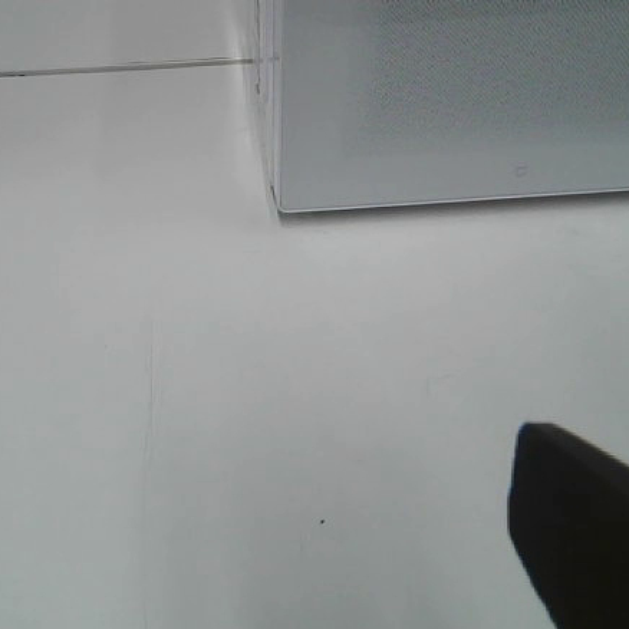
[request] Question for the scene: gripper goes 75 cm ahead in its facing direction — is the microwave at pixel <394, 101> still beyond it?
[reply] no
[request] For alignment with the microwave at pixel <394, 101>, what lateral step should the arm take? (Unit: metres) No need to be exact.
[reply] 0.10 to the right
